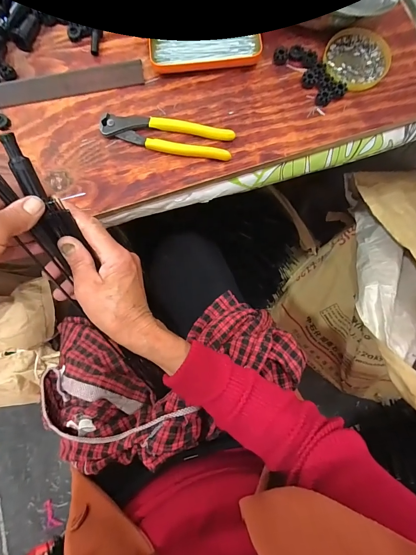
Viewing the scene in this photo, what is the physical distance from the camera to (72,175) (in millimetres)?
379

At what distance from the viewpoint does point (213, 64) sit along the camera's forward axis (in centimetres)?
40.7

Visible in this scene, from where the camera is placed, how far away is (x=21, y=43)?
402 millimetres

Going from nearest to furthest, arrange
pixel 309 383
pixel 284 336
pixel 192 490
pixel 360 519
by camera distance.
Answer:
pixel 360 519 < pixel 192 490 < pixel 284 336 < pixel 309 383

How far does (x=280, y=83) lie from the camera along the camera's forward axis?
403 mm

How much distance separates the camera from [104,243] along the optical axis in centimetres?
29.6

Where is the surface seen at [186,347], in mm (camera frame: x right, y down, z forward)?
(-21, 70, 303)

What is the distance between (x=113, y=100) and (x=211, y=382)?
37.7 centimetres

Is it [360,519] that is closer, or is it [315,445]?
[360,519]

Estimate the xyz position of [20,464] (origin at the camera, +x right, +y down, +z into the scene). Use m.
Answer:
(-0.629, 0.627, 1.019)

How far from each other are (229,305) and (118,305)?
0.689 ft

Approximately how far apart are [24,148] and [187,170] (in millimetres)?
210

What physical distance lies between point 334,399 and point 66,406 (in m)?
0.893

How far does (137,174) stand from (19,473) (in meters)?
1.147

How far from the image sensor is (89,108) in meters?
0.400

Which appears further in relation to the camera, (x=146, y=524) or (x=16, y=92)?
(x=16, y=92)

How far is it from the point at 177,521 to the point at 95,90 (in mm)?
520

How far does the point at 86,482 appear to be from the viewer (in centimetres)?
41.3

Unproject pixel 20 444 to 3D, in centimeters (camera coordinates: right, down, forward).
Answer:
(-63.8, 56.9, 103.3)

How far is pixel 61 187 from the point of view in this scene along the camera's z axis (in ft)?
1.232

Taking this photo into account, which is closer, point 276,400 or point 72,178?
point 276,400

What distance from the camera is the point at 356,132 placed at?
1.292 feet

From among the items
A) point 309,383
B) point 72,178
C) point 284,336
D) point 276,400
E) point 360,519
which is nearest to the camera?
point 360,519
